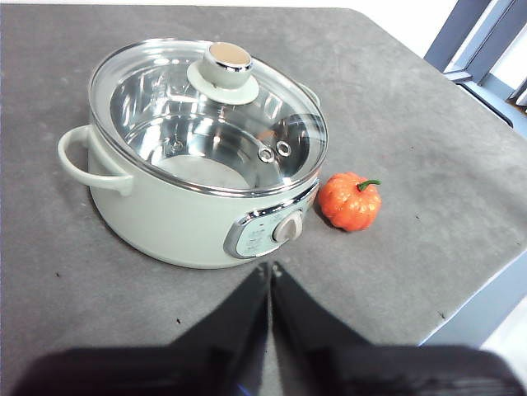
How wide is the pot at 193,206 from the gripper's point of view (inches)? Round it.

9

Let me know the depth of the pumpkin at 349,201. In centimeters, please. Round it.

48

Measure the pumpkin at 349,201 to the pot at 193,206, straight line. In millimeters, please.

236

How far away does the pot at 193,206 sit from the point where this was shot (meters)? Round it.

0.31

